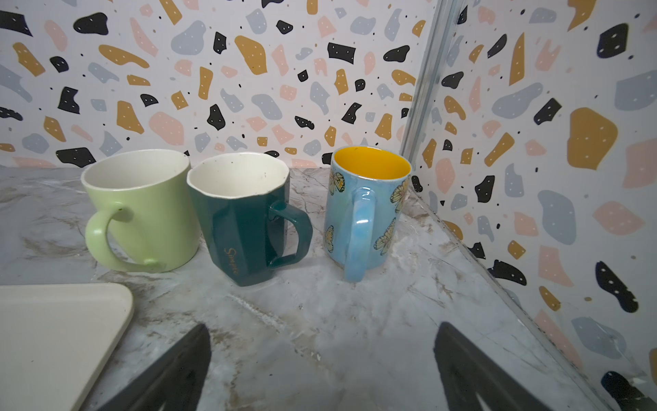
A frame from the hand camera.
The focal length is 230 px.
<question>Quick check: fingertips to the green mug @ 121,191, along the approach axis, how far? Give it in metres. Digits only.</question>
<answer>0.104</answer>
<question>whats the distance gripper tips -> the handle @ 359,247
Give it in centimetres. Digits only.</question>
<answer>10.4</answer>
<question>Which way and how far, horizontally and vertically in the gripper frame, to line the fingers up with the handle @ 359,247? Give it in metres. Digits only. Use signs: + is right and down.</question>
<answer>(0.029, 0.029)</answer>
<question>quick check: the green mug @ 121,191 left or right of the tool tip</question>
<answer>left</answer>
